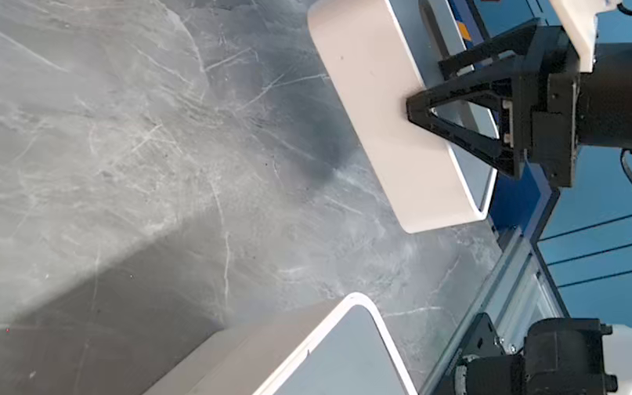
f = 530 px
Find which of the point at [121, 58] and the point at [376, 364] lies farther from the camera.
the point at [121, 58]
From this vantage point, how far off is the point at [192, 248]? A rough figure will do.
approximately 0.37m
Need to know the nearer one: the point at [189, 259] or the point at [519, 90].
the point at [519, 90]
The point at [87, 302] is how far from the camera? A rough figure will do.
approximately 0.31m
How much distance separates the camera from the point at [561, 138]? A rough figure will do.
approximately 0.29m
